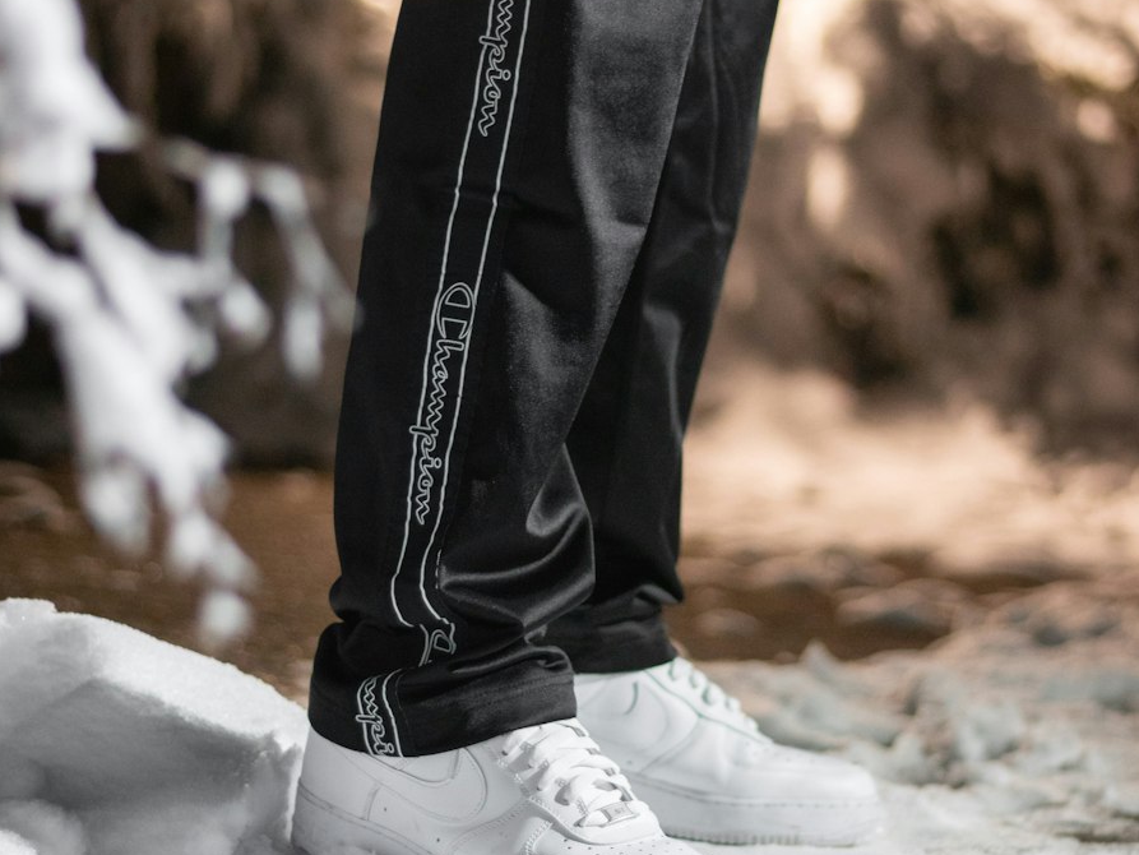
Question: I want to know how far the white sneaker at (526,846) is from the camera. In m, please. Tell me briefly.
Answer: It's about 1.47m away.

